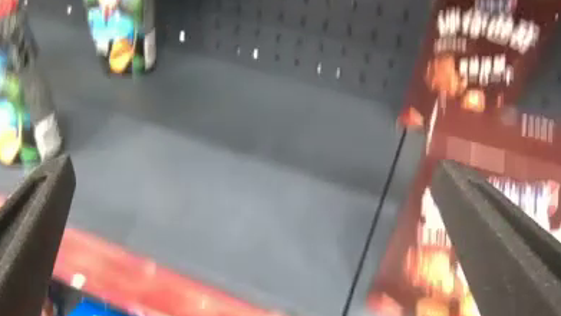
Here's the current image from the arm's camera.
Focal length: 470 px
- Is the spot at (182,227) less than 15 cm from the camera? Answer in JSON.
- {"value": false}
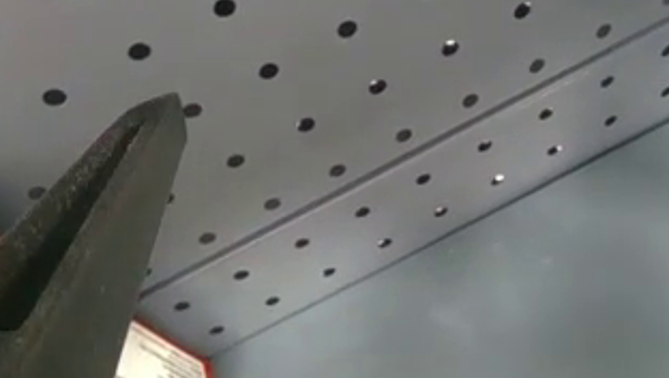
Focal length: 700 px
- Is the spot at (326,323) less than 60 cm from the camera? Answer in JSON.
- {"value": true}
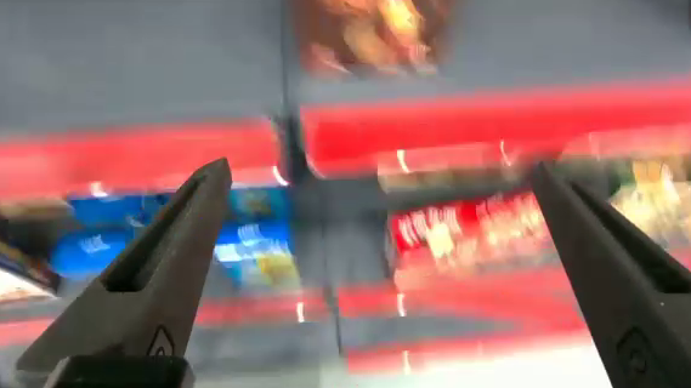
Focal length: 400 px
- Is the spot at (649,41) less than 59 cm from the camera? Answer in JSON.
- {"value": true}
